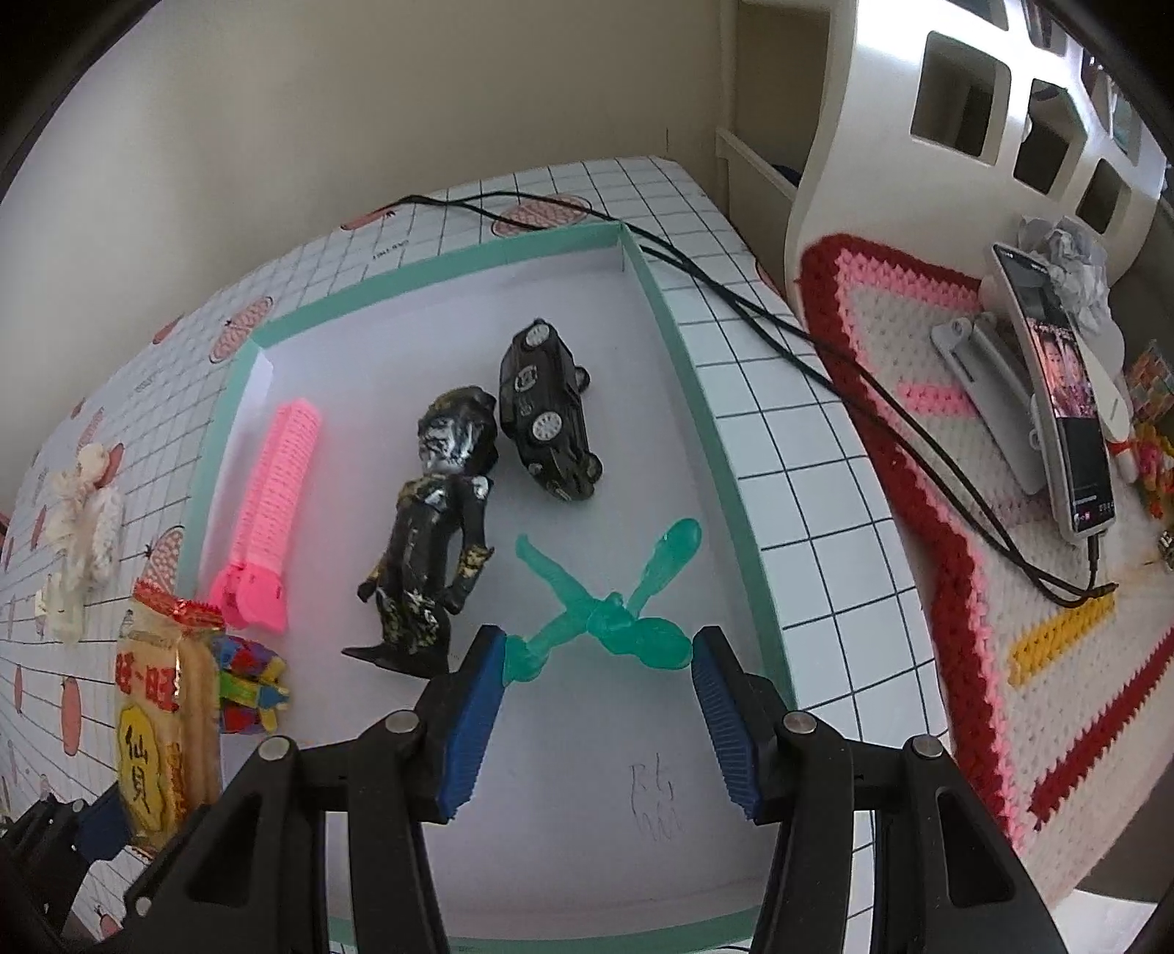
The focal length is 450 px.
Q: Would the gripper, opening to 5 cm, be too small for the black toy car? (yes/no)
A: no
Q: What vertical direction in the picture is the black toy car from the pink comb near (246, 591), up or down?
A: up
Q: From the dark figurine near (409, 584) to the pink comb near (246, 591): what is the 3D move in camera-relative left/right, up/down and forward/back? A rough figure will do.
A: 8 cm left / 1 cm down / 1 cm forward
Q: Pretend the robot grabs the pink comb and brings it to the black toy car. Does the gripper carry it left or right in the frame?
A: right
